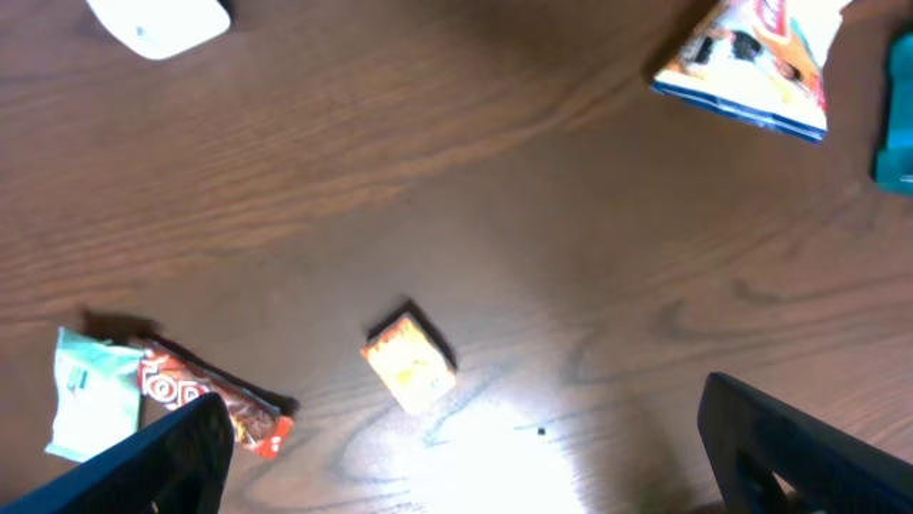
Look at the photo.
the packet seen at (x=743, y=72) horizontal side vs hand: right
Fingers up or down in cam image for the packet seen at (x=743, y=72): up
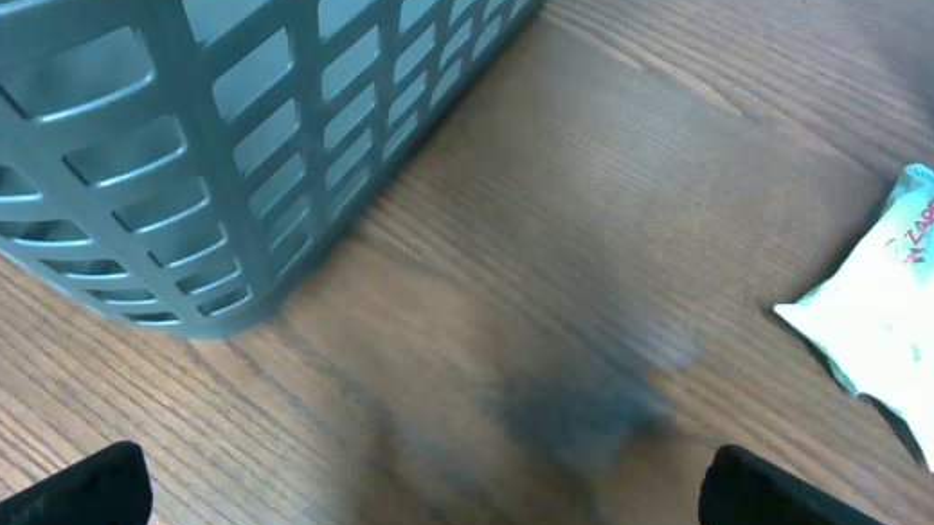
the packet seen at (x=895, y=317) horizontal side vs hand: right
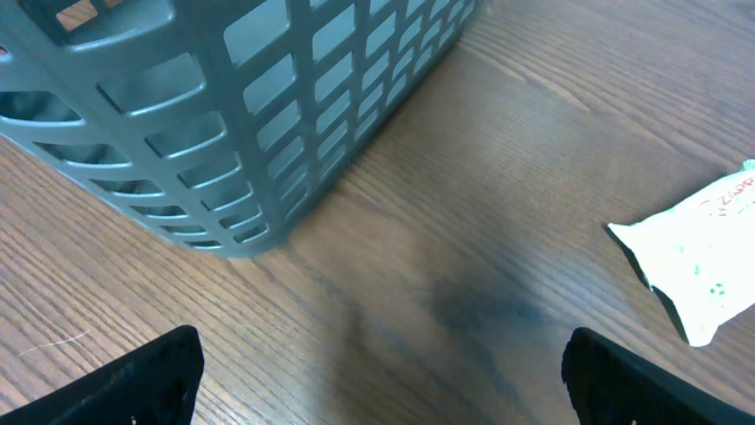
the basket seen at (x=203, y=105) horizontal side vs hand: left
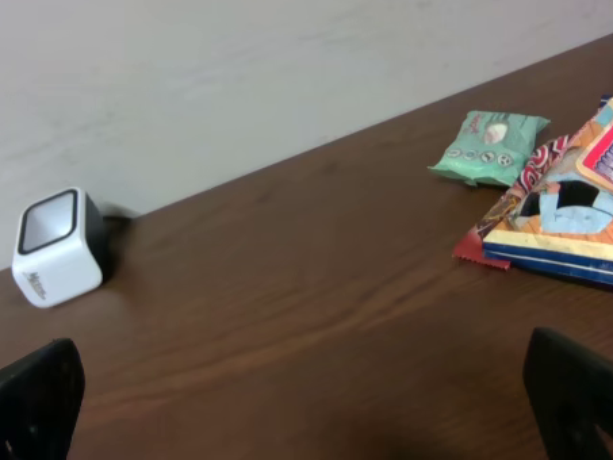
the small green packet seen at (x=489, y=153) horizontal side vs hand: right
